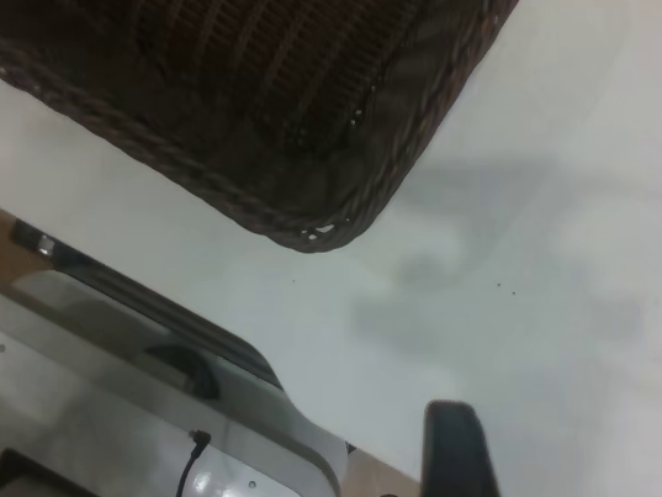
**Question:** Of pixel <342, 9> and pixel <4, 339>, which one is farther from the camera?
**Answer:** Pixel <4, 339>.

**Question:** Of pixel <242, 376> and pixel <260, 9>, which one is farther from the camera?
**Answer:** Pixel <242, 376>.

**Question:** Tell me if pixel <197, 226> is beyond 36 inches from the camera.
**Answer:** No.

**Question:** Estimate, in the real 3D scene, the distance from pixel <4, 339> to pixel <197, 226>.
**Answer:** 17.9 inches.

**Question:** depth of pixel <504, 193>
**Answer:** 17.1 inches.

